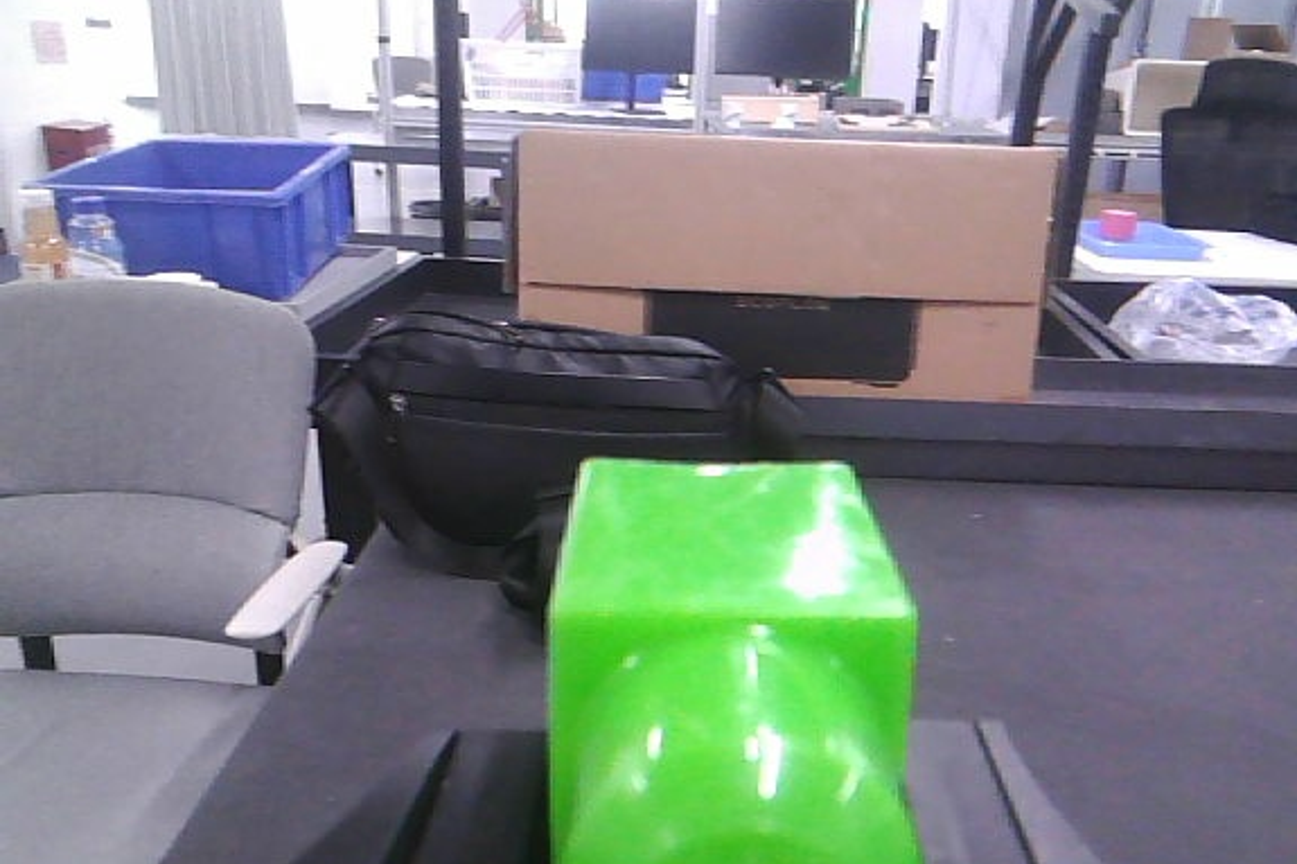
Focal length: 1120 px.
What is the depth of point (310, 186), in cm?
164.2
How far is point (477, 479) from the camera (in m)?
0.827
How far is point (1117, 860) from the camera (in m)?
0.550
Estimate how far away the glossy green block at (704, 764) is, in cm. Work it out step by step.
Real size ≈ 2.8 cm
Edges: (548, 764), (904, 766)
Size in pixels = √((904 - 548)² + (766 - 764)²) = 356 px
Distance = focal length × real size / size in pixels = 1120 × 2.8 / 356 = 8.8 cm
